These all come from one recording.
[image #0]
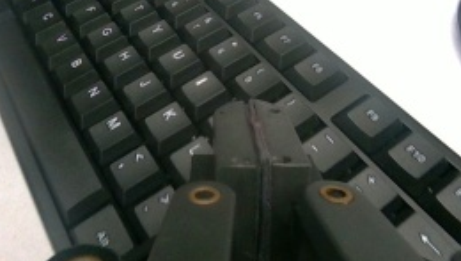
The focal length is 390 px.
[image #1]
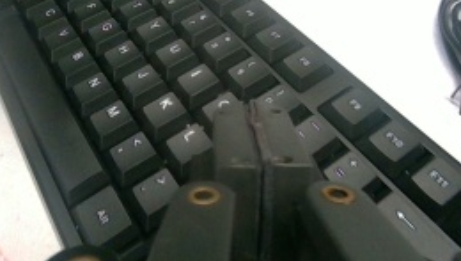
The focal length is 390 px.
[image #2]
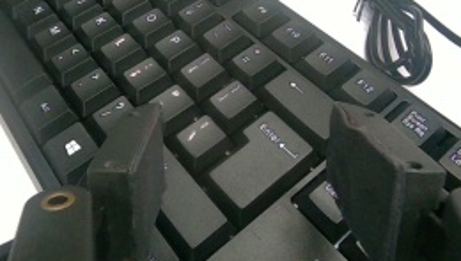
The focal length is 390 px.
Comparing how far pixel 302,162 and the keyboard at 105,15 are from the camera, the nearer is pixel 302,162.
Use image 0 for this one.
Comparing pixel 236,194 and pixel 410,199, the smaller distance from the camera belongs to pixel 236,194.
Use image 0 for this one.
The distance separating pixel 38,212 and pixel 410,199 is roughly 13.3 centimetres.
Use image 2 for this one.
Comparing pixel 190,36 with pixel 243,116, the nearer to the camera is pixel 243,116.
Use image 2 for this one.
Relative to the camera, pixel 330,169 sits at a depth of 10.2 centimetres.
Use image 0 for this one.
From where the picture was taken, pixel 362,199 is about 7.1 centimetres away.
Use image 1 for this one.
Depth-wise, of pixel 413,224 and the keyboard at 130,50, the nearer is pixel 413,224.
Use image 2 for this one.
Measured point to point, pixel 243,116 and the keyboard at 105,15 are 8.4 centimetres apart.
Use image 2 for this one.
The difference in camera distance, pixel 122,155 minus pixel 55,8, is -10.6 centimetres.
